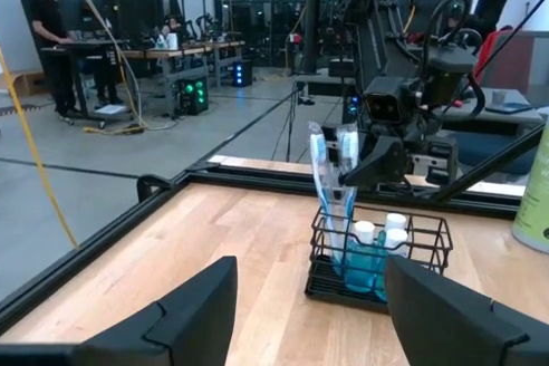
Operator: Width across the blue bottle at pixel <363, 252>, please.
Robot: ~3.7 centimeters.
